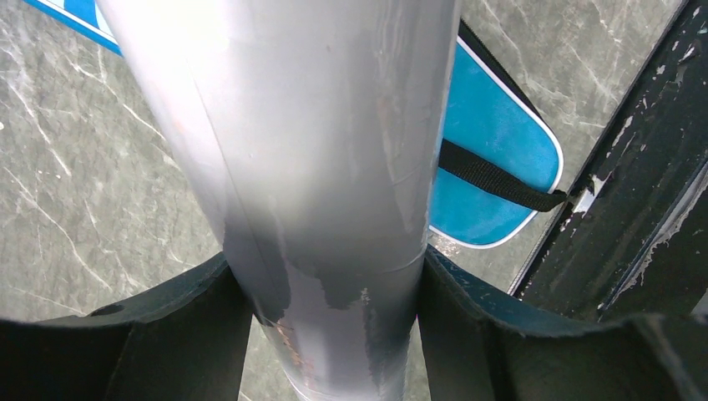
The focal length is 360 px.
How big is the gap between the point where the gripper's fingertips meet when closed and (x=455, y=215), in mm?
134

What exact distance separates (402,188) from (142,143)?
0.905 feet

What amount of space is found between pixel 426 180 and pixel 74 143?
319 millimetres

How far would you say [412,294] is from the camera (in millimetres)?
113

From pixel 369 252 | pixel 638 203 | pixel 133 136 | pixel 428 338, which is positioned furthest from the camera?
pixel 133 136

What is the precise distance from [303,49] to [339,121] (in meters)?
0.013

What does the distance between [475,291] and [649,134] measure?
0.825ft

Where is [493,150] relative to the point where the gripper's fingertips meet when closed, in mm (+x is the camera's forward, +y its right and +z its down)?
(97, 103, -53)

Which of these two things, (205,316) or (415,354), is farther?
(415,354)

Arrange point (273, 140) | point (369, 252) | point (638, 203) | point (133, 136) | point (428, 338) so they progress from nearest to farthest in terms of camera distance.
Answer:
point (273, 140)
point (369, 252)
point (428, 338)
point (638, 203)
point (133, 136)

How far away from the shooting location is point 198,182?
0.080m

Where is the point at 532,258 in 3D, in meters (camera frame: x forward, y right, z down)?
(0.279, 0.140, 0.043)

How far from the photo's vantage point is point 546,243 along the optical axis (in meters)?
0.276

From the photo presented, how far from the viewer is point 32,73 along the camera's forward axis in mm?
280

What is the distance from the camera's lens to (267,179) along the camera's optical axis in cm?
7.1

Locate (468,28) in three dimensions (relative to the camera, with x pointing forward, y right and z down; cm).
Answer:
(24.3, 7.9, -11.8)

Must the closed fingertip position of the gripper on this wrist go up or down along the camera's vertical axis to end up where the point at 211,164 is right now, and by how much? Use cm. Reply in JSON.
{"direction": "up", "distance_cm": 2.5}

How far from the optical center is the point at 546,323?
0.066 meters

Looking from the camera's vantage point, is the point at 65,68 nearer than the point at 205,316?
No

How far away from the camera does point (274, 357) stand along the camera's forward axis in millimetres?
318

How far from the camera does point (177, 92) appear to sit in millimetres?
65

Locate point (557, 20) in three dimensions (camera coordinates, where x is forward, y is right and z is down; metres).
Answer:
(0.243, 0.139, -0.124)

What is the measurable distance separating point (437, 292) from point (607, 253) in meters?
0.239

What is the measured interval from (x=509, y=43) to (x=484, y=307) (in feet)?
0.751

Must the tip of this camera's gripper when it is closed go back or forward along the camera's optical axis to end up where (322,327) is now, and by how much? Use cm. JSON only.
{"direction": "back", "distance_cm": 4.5}

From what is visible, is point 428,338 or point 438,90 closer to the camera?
point 438,90

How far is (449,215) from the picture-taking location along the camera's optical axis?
0.846 ft
